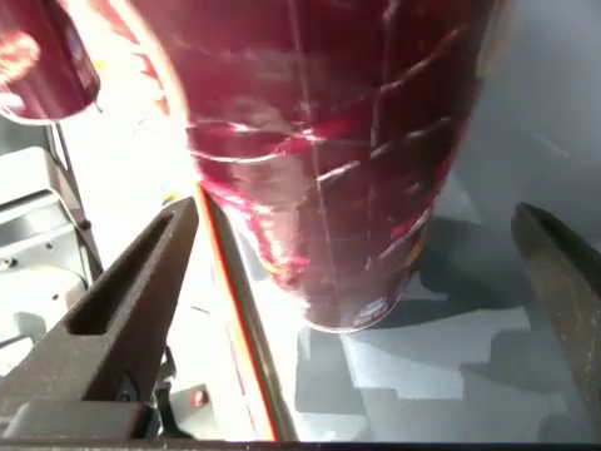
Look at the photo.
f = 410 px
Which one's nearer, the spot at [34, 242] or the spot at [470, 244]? spot at [470, 244]
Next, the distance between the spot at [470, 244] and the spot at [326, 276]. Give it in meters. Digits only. 0.124
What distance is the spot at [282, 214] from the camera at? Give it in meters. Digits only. 0.081
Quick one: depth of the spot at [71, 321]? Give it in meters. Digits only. 0.082
